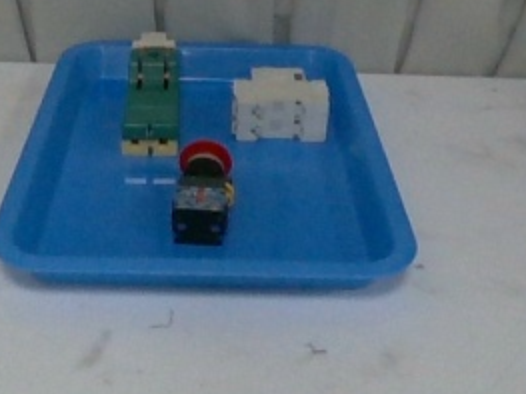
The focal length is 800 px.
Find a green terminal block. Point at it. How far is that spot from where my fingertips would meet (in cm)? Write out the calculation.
Where the fingertips would meet: pixel (266, 308), depth ≈ 10.2 cm
Green terminal block: pixel (149, 133), depth ≈ 60.9 cm
Forward = object depth - fingertip depth = 60.9 - 10.2 = 50.7 cm
Right of the fingertips ≈ -4.5 cm
Down from the fingertips ≈ -2.7 cm
Straight-line distance = √(forward² + right² + down²) = √(50.7² + (-4.5)² + (-2.7)²) = 51.0 cm
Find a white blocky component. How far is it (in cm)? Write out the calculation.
Position in the image: (279, 103)
Edges: (233, 105), (329, 105)
Span in pixels = 329 - 233 = 96 px
Physical span ≈ 7.6 cm
Depth = focal length · physical span / span in pixels = 800 · 7.6 / 96 = 63.3 cm
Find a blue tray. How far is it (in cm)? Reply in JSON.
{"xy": [319, 217], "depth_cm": 55.8}
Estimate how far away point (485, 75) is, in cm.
76.1
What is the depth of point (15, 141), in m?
0.639
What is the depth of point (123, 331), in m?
0.462
